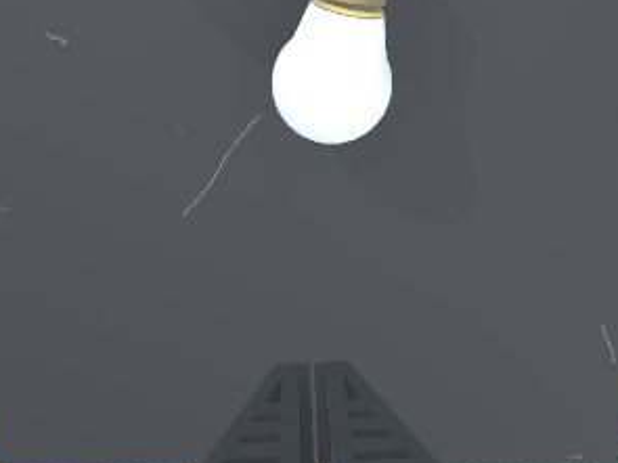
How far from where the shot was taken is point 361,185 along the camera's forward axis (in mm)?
202

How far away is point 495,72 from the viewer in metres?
0.188

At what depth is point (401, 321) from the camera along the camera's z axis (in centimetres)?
22.5

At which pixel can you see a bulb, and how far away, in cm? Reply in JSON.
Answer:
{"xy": [340, 42], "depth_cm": 15.7}

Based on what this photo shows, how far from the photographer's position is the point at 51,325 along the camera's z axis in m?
0.218

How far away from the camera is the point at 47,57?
0.588 ft
